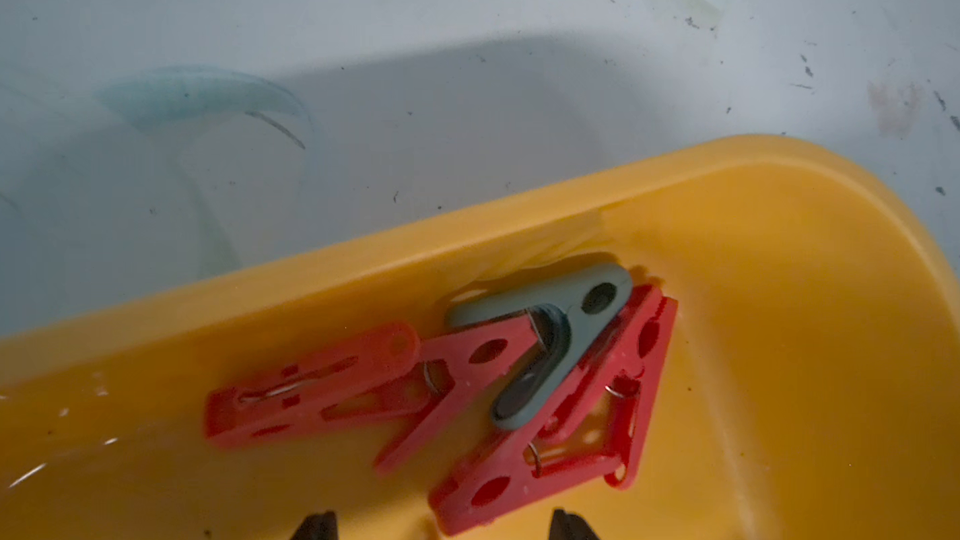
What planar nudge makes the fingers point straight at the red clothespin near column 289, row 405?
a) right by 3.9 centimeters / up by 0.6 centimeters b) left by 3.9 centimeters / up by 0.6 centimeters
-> b)
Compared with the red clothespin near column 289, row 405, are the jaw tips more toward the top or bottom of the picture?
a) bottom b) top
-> a)
